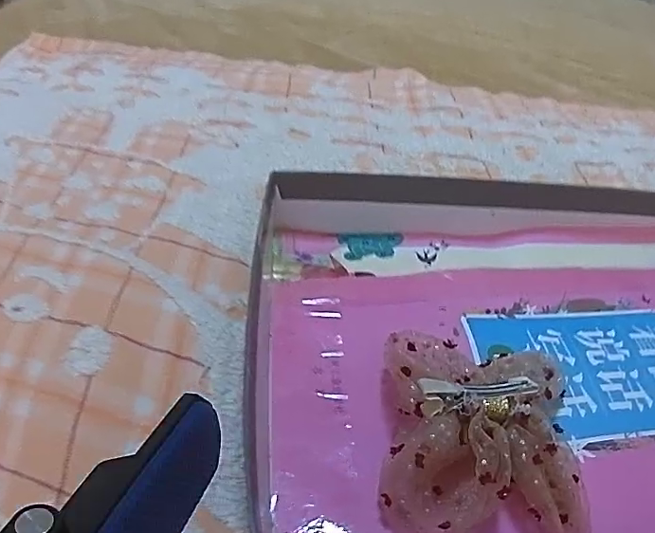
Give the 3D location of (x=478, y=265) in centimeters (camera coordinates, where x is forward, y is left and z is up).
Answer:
(32.2, -8.5, 0.1)

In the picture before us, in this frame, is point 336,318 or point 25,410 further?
point 336,318

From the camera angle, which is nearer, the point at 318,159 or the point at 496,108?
the point at 318,159

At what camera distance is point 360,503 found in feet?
0.670

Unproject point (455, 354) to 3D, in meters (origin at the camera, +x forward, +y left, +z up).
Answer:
(0.233, -0.051, -0.036)

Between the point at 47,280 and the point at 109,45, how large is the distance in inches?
15.98

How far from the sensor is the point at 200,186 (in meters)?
0.369

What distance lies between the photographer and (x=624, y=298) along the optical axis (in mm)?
304

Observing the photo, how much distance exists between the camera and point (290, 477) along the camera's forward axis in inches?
8.32

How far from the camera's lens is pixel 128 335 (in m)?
0.261

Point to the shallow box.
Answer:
[265,397]

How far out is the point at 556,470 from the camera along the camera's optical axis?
19.0 cm

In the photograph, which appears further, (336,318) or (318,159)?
(318,159)

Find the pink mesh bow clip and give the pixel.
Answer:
(479, 454)

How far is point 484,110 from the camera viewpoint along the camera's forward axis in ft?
1.613

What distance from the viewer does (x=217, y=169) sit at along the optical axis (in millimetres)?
388

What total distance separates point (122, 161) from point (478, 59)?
1.513ft

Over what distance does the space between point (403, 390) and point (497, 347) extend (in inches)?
2.75

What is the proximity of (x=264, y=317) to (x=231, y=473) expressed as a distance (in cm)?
7.4
